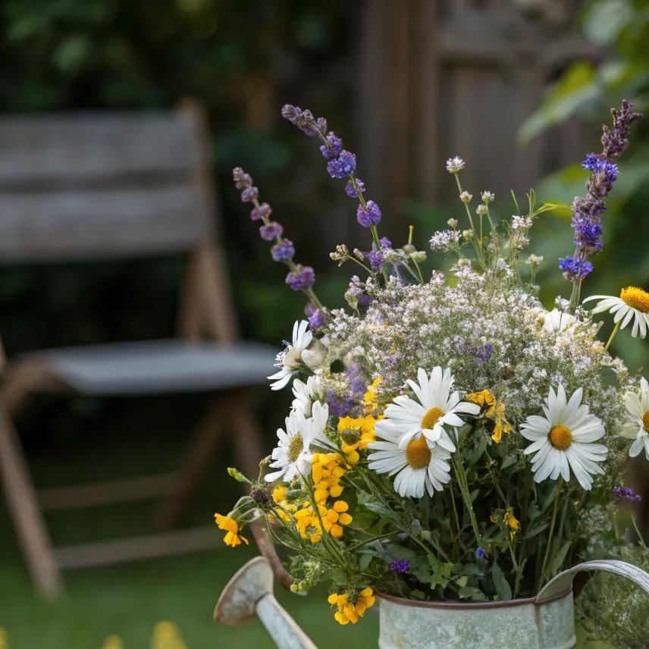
- In this picture, how far from the camera is the wildflower bouquet at (453, 399) (m)? Number only.
= 1.56
- Let me know the depth of the chair seat. (Unit: m) Number only.
= 4.35
- Relative to the camera, is the surface at (76, 624) farther off than the surface at (62, 234)? Reply YES or NO.
= NO
- Compute the depth of the surface at (346, 111) in camera coordinates. (Unit: m) Number only.
= 5.48
- Camera distance of the surface at (208, 280) (m)? Number only.
= 4.78
- What's the 3D distance the chair seat at (155, 366) to the wildflower bouquet at (453, 399) (m)? Number only.
= 2.85
